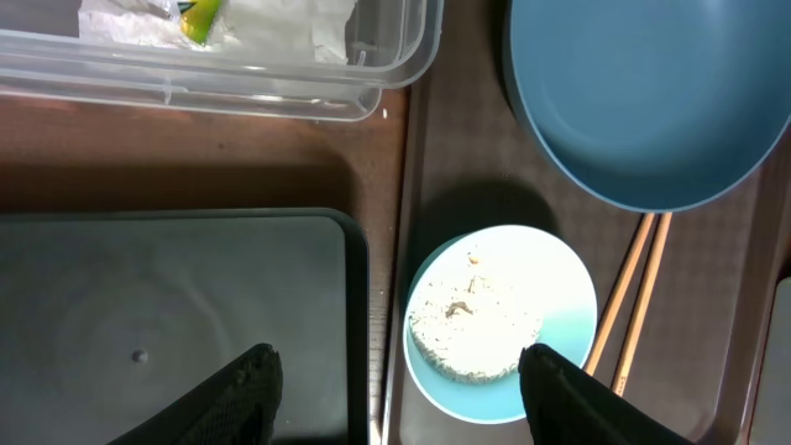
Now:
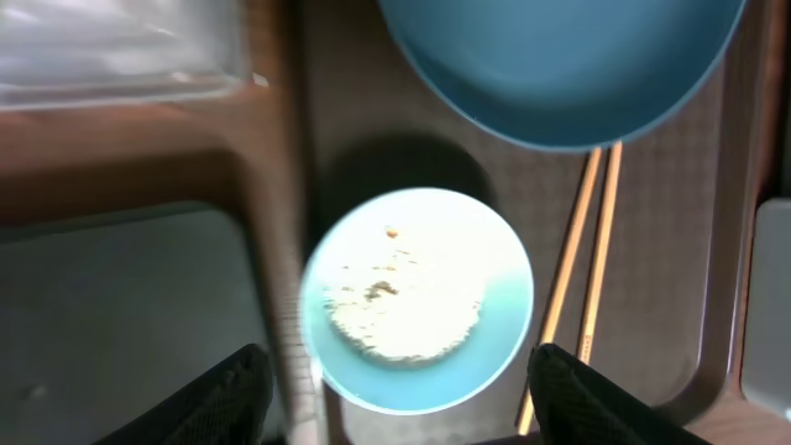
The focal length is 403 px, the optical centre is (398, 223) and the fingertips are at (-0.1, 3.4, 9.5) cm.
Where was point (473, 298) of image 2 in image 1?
[533, 327]
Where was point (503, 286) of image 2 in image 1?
[561, 318]
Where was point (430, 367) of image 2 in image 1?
[490, 384]
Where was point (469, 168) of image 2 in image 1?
[545, 213]
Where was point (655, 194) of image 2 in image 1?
[694, 257]
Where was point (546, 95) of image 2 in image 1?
[617, 161]
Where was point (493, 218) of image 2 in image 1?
[569, 254]
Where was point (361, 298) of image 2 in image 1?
[441, 314]
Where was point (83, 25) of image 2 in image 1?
[262, 53]
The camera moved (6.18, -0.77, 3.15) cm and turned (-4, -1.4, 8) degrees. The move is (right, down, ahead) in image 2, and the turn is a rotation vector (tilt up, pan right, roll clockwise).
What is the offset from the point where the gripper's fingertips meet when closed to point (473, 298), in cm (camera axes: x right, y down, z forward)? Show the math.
Match in image 1: (533, 327)
Lens distortion: small
Corrected for the turn = (533, 327) rotated by (4, 1.4, -8) degrees = (553, 278)
Disparity in x = 553 - 473 = 80 px
Pixels from centre = 553 - 398 = 155 px
Depth = (focal length * move right - pixels from centre * move ahead) / disparity = (403 * 6.18 - 155 * 3.15) / 80 = (2490.54 - 488.25) / 80 = 2002.29 / 80 = 25.0 cm
Right of the camera = (x - centre x) * depth / focal length = (473 - 398) * 25.0 / 403 = 4.7 cm
Down from the camera = (y - centre y) * depth / focal length = (298 - 223) * 25.0 / 403 = 4.7 cm
Offset = (right, down, depth) - fingertips = (4.7, 4.7, 25.0) - (-0.1, 3.4, 9.5) = (4.8, 1.3, 15.5) cm
Would the fingertips close on that exact spot? no
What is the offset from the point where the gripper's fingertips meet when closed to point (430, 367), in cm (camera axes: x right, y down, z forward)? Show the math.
Match in image 1: (490, 384)
Lens distortion: small
Corrected for the turn = (490, 384) rotated by (4, 1.4, -8) degrees = (517, 339)
Disparity in x = 517 - 430 = 87 px
Pixels from centre = 517 - 398 = 119 px
Depth = (focal length * move right - pixels from centre * move ahead) / disparity = (403 * 6.18 - 119 * 3.15) / 87 = (2490.54 - 374.85) / 87 = 2115.69 / 87 = 24.3 cm
Right of the camera = (x - centre x) * depth / focal length = (430 - 398) * 24.3 / 403 = 1.9 cm
Down from the camera = (y - centre y) * depth / focal length = (367 - 223) * 24.3 / 403 = 8.7 cm
Offset = (right, down, depth) - fingertips = (1.9, 8.7, 24.3) - (-0.1, 3.4, 9.5) = (2.0, 5.3, 14.8) cm
Would the fingertips close on that exact spot? no
